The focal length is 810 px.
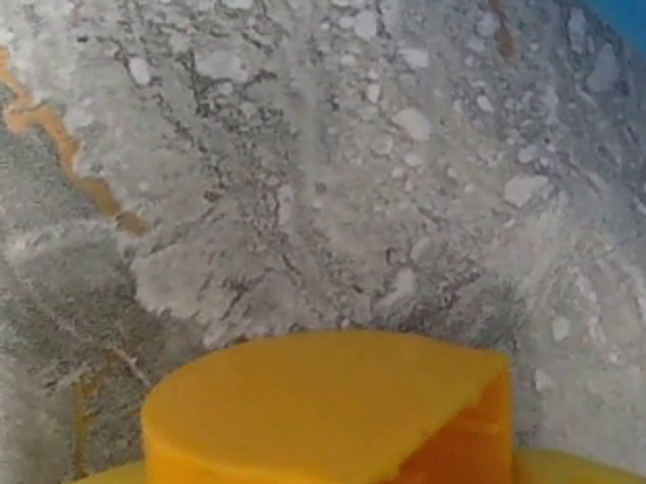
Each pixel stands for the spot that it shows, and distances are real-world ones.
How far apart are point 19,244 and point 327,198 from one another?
34 mm

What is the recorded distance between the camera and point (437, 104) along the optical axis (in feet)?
0.30

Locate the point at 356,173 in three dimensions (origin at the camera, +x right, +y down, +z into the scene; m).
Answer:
(0.004, -0.008, 0.093)

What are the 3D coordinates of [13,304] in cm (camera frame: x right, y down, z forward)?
(-3.4, 0.7, 9.1)

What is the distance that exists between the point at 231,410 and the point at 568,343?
46mm

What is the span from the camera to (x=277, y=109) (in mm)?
91

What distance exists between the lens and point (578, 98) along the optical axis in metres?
0.10

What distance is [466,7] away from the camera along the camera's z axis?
0.299 feet

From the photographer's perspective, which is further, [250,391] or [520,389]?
[520,389]

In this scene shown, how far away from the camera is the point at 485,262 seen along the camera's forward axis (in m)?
0.10

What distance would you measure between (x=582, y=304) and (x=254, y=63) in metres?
0.05

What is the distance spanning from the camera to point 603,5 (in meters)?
0.07

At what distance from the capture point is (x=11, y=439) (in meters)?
0.09

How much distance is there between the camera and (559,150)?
9.6 centimetres

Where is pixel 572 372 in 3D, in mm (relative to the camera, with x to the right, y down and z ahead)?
(31, 16, 102)

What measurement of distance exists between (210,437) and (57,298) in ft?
0.10

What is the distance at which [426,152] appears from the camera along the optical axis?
0.308 ft

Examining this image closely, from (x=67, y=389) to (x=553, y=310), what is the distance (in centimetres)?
5.8

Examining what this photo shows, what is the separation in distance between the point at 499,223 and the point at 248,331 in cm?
3.2
